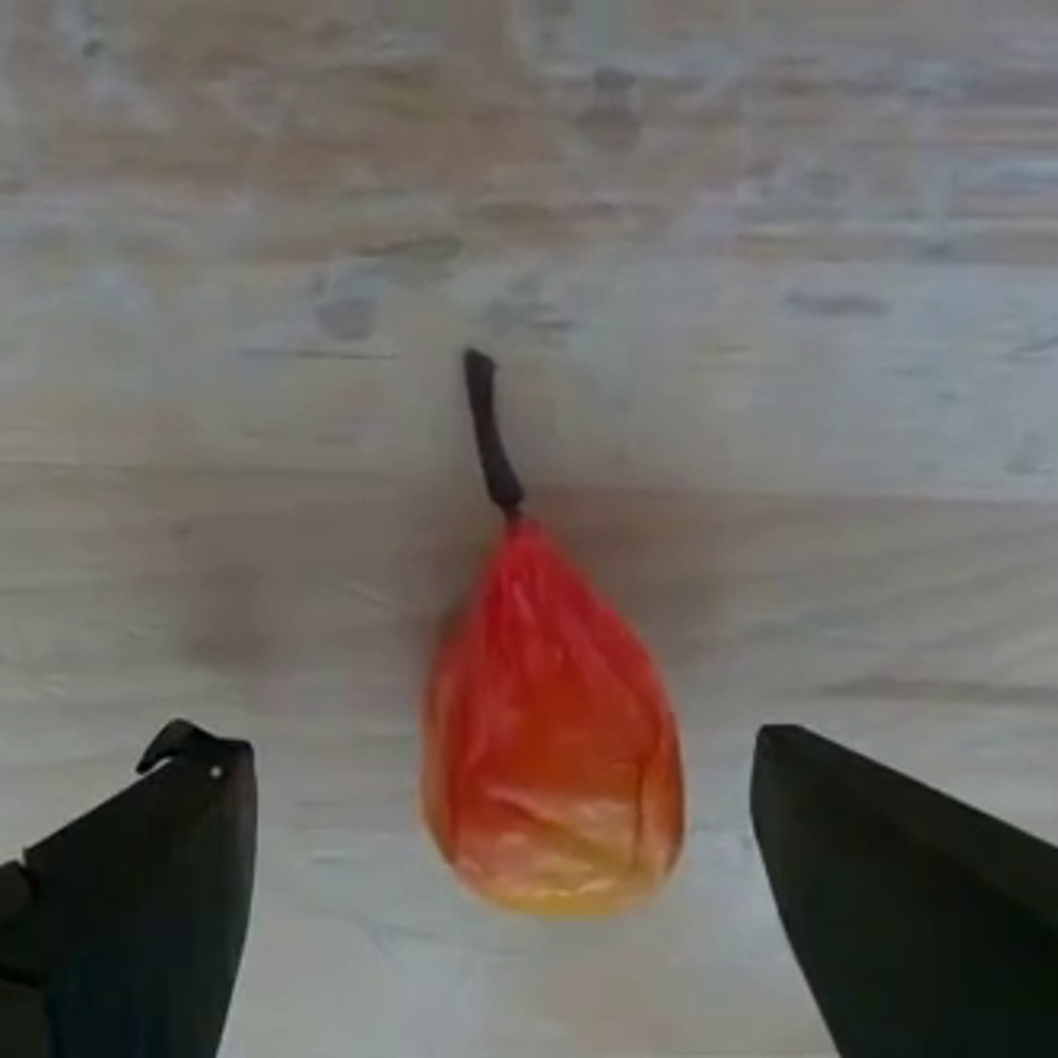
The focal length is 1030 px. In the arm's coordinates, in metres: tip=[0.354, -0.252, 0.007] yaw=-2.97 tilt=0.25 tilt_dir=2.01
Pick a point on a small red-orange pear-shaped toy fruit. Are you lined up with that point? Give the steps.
Small red-orange pear-shaped toy fruit: pixel (548, 729)
Spot straight below the gripper: (500, 761)
Gap right in the image ≈ 0.002 m
Gap up in the image ≈ 0.016 m
Image right, in the arm's axes = (cos(yaw), sin(yaw)) = (cos(-2.97), sin(-2.97)) = (-0.985, -0.171)
Image up, in the arm's axes = (-sin(yaw), cos(yaw)) = (0.171, -0.985)
Move = gap right × image right + gap up × image up = 0.002 × (-0.985, -0.171) + 0.016 × (0.171, -0.985) = (0.001, -0.016) m
Goal = tip + move = (0.354, -0.252) + (0.001, -0.016) = (0.355, -0.268) m
Length of the move = √(0.001² + (-0.016)²) = 0.016 m
Lined up (within 0.02 m)? 0.016 < 0.02, so yes
